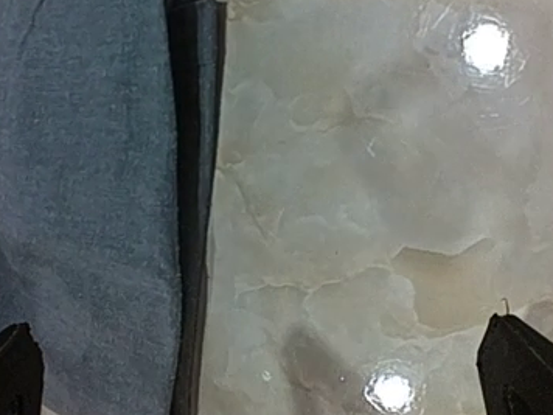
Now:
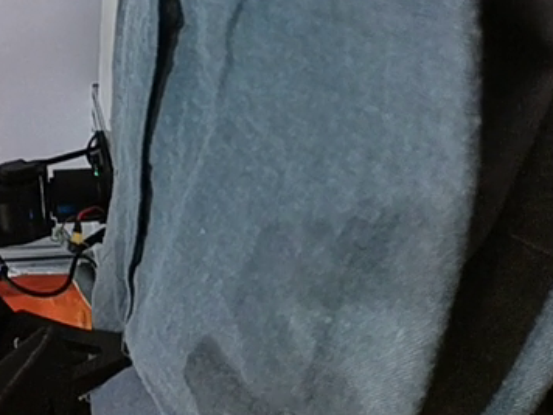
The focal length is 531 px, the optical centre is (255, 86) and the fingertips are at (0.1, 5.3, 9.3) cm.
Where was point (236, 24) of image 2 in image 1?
[43, 2]
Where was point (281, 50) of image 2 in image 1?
[71, 2]
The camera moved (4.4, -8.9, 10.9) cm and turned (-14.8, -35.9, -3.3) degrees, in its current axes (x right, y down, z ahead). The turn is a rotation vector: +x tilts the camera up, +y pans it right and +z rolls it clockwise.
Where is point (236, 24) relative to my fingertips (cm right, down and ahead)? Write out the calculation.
Match in image 1: (43, 2)
Lens distortion: too large to triangulate
Depth ≈ 10.0 cm
Right of the camera = (x - centre x) · depth / focal length = (236 - 255) · 10.0 / 531 = -0.4 cm
Down from the camera = (y - centre y) · depth / focal length = (24 - 86) · 10.0 / 531 = -1.2 cm
From the fingertips = (right, down, depth) - fingertips = (-0.4, -1.2, 10.0) - (0.1, 5.3, 9.3) = (-0.5, -6.5, 0.7) cm
Between the fingers? no
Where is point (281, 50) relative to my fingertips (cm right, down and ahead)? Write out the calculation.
Match in image 1: (71, 2)
Lens distortion: too large to triangulate
Depth ≈ 8.6 cm
Right of the camera = (x - centre x) · depth / focal length = (281 - 255) · 8.6 / 531 = 0.4 cm
Down from the camera = (y - centre y) · depth / focal length = (50 - 86) · 8.6 / 531 = -0.6 cm
From the fingertips = (right, down, depth) - fingertips = (0.4, -0.6, 8.6) - (0.1, 5.3, 9.3) = (0.3, -5.9, -0.7) cm
Between the fingers? no
